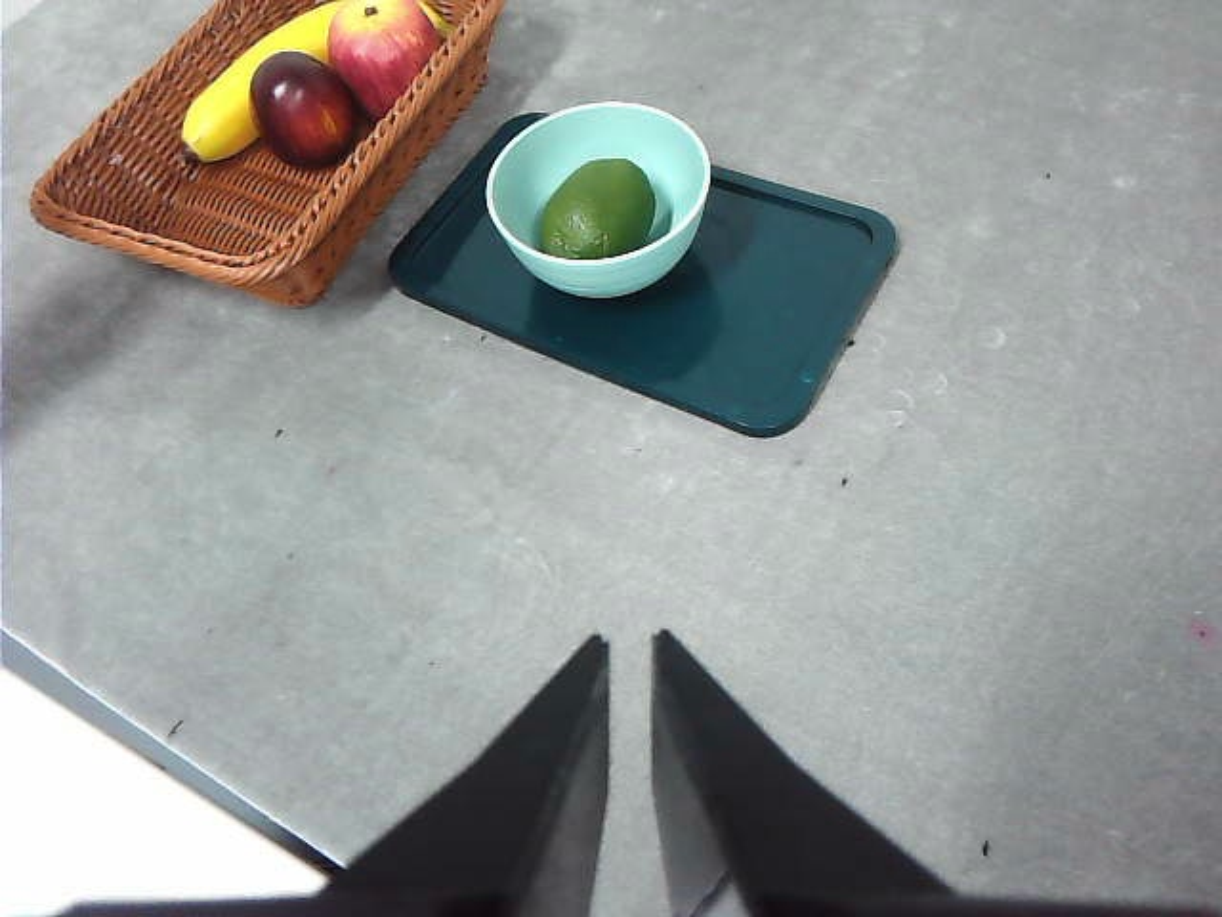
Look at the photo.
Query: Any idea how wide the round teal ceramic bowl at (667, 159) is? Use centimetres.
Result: My estimate is 11.7 centimetres.
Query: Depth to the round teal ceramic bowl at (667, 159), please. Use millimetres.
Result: It's about 485 millimetres away.
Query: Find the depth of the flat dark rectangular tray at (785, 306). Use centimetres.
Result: Roughly 47.3 centimetres from the viewpoint.
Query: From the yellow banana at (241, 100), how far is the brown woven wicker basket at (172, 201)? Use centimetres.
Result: Best guess: 8.1 centimetres.
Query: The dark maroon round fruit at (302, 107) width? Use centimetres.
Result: About 5.9 centimetres, judging by the image.
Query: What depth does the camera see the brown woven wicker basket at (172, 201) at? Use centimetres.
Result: Looks like 56.2 centimetres.
